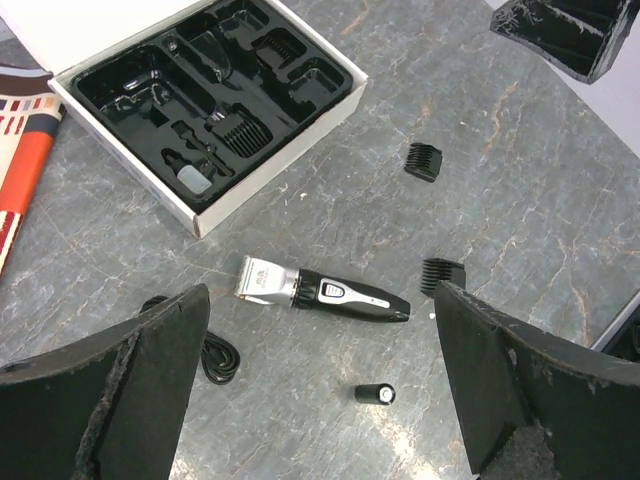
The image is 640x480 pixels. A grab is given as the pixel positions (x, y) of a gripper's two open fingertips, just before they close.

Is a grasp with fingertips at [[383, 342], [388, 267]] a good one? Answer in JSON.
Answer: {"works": false, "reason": "off_balance"}

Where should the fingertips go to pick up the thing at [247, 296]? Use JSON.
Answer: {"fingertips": [[319, 324], [329, 273]]}

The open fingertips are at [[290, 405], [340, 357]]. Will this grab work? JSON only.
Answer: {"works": false, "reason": "misses"}

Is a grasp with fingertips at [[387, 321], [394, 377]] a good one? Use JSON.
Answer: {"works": false, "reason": "misses"}

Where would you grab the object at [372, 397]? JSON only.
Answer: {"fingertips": [[374, 373], [374, 416]]}

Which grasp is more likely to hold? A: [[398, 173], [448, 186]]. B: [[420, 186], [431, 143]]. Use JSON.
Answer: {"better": "B", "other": "slips"}

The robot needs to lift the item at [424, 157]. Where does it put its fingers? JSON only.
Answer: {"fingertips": [[424, 192], [427, 136]]}

